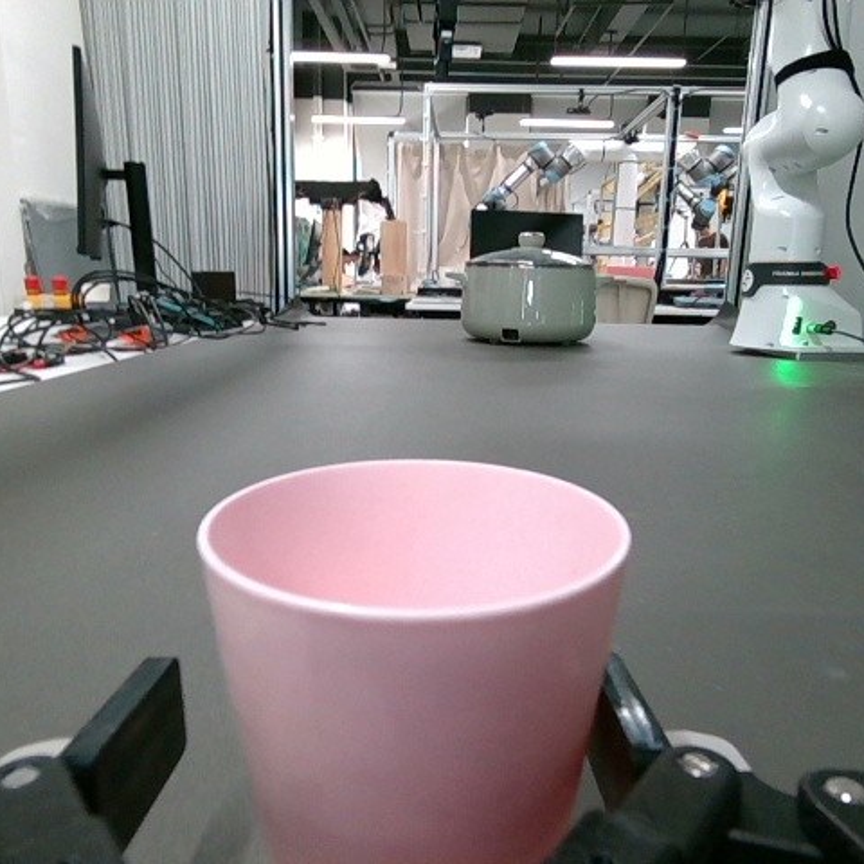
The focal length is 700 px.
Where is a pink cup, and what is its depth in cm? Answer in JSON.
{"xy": [414, 612], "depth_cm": 9.4}
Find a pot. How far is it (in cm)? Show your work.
Pixel: (530, 292)
Endpoints: (465, 288), (594, 288)
Size in pixels = 594 − 465 = 129 px
Real size ≈ 23.0 cm
Distance = focal length × real size / size in pixels = 700 × 23.0 / 129 = 124.8 cm
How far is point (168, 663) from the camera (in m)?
0.147
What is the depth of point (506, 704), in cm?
10.1
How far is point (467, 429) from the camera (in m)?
0.566
